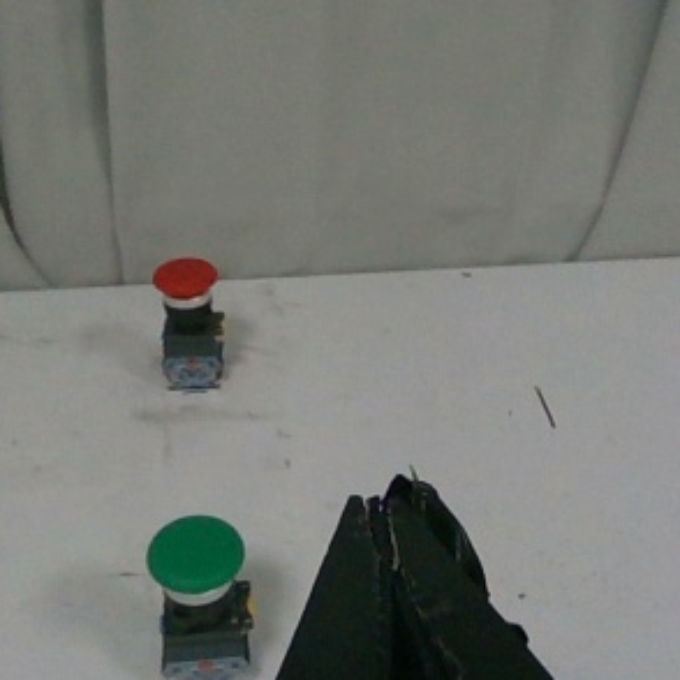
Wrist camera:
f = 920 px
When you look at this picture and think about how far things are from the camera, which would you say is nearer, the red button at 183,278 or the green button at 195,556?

the green button

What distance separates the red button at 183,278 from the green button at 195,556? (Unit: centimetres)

22.9 centimeters

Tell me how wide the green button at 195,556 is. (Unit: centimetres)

3.9 centimeters

